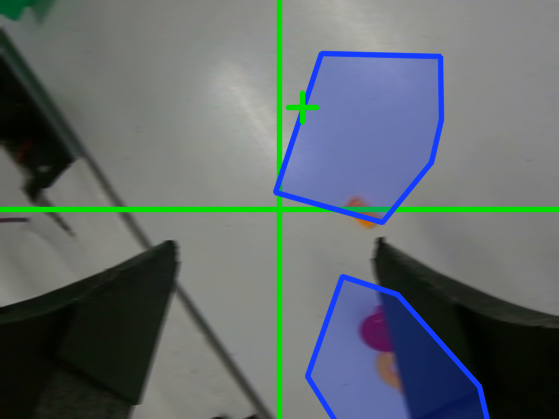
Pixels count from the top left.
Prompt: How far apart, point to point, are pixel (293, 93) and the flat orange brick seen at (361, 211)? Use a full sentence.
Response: Going straight from pixel (293, 93) to the flat orange brick seen at (361, 211) covers 137 millimeters.

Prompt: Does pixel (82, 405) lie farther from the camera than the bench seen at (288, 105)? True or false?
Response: false

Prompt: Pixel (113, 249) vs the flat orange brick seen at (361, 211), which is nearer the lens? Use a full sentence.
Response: Of pixel (113, 249) and the flat orange brick seen at (361, 211), the camera is closer to the flat orange brick seen at (361, 211).

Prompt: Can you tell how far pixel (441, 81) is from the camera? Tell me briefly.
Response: The depth of pixel (441, 81) is 302 millimeters.

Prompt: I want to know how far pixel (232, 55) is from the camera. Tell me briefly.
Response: In camera coordinates, pixel (232, 55) has a depth of 363 millimeters.

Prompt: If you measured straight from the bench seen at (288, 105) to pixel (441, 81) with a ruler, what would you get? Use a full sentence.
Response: The distance separating the bench seen at (288, 105) and pixel (441, 81) is roughly 144 millimeters.

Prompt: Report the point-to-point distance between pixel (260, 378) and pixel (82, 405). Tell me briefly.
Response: The distance separating pixel (260, 378) and pixel (82, 405) is roughly 378 millimeters.

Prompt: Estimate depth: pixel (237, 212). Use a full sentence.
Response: From the viewpoint of this photo, pixel (237, 212) is 393 millimeters away.

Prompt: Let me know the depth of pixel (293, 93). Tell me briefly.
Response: The photo places pixel (293, 93) at a depth of 348 millimeters.

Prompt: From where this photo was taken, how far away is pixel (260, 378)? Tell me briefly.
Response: Looking through the camera, pixel (260, 378) is about 424 millimeters away.

